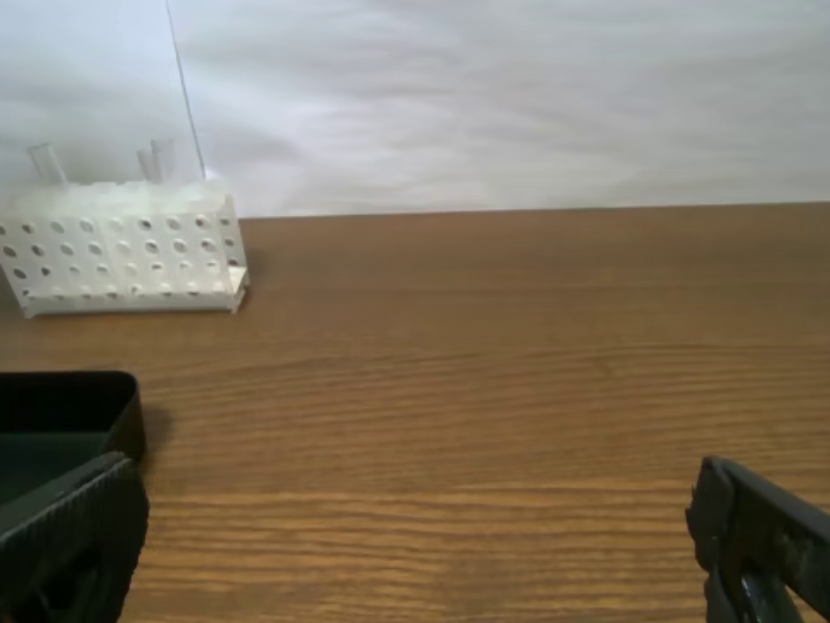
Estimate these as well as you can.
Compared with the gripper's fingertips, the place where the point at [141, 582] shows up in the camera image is lower.
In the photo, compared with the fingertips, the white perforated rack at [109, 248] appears higher.
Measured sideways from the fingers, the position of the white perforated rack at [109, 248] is 260 millimetres to the left.
